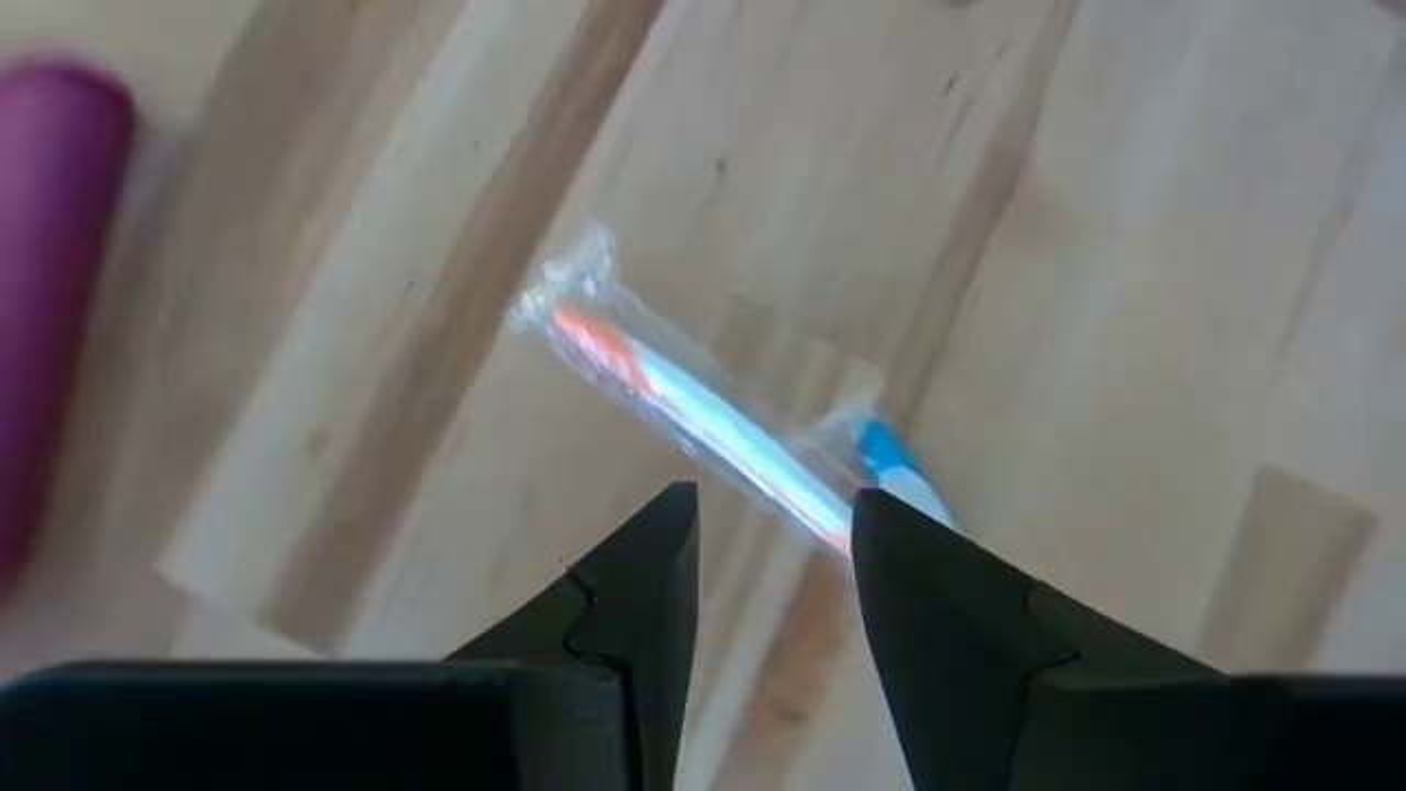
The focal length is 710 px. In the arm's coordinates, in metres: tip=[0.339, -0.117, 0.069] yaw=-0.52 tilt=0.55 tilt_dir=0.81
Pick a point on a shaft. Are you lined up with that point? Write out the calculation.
Shaft: at (767, 475)
Where the gripper would land: (715, 528)
Offset right in the image ≈ 0.012 m
Offset up in the image ≈ 0.011 m
Image right, in the arm's axes = (cos(yaw), sin(yaw)) = (cos(-0.52), sin(-0.52)) = (0.868, -0.497)
Image up, in the arm's axes = (-sin(yaw), cos(yaw)) = (0.497, 0.868)
Move = offset right · image right + offset up · image up = 0.012 · (0.868, -0.497) + 0.011 · (0.497, 0.868) = (0.016, 0.004) m
Target = tip + move = (0.339, -0.117) + (0.016, 0.004) = (0.355, -0.113) m
Distance to move = √(0.016² + 0.004²) = 0.016 m
Lined up (within 0.02 m)? 0.016 < 0.02, so yes
